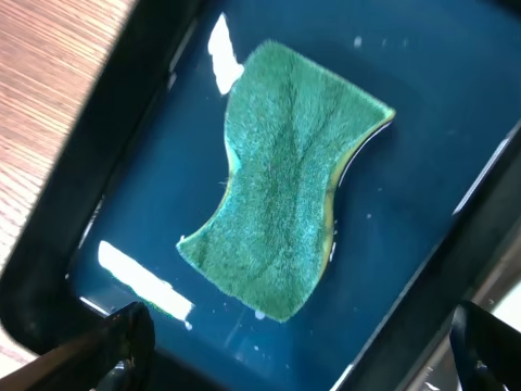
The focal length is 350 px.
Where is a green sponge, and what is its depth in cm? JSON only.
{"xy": [303, 117], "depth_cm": 15.7}
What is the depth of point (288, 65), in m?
0.154
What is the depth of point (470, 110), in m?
0.178
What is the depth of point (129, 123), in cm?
18.0
